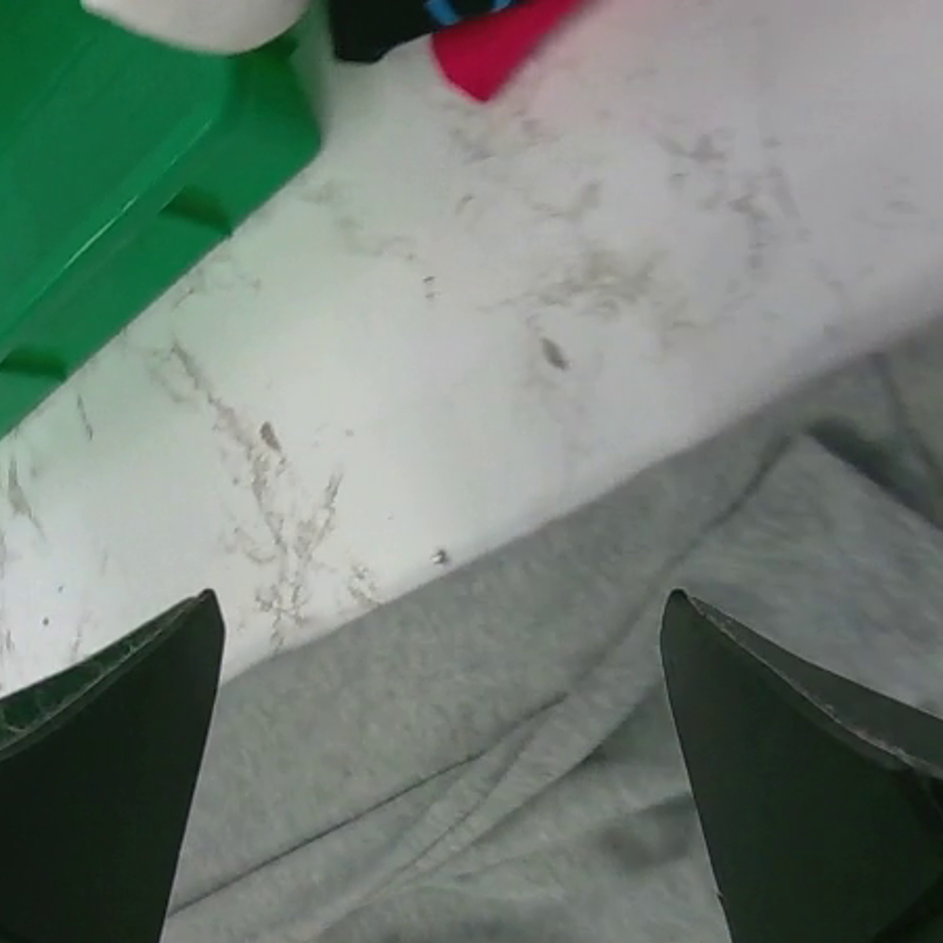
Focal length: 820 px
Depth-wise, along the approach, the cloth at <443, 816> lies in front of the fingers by 0.9 inches.
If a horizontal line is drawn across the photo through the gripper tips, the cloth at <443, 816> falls below it.
